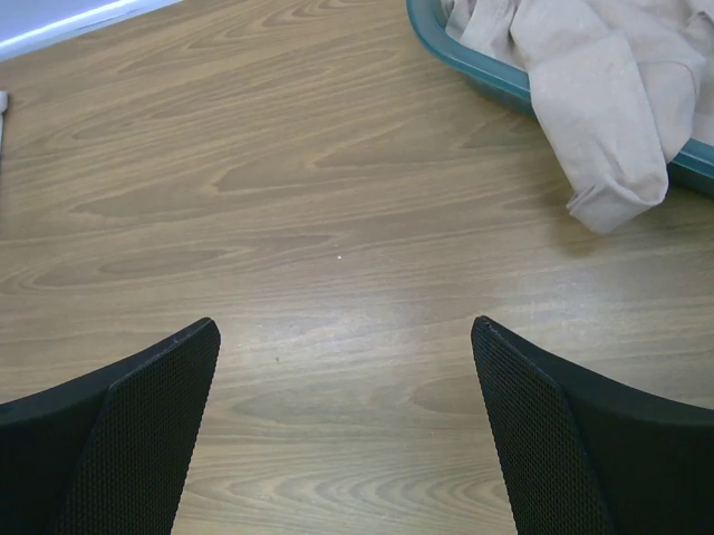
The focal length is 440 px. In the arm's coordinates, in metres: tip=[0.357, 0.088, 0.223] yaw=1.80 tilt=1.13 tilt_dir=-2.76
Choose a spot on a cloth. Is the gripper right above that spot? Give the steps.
Cloth: at (620, 73)
Going straight down, the gripper lands at: (434, 353)
Error right in the picture ≈ 0.127 m
Error up in the picture ≈ 0.149 m
Picture right, in the arm's axes = (cos(yaw), sin(yaw)) = (cos(1.80), sin(1.80)) = (-0.227, 0.974)
Picture up, in the arm's axes = (-sin(yaw), cos(yaw)) = (-0.974, -0.227)
Move = error right × picture right + error up × picture up = 0.127 × (-0.227, 0.974) + 0.149 × (-0.974, -0.227) = (-0.174, 0.090) m
Goal = tip + move = (0.357, 0.088) + (-0.174, 0.090) = (0.183, 0.178) m
Length of the move = √((-0.174)² + 0.090²) = 0.196 m
Lined up (within 0.02 m)? 0.196 ≥ 0.02, so no
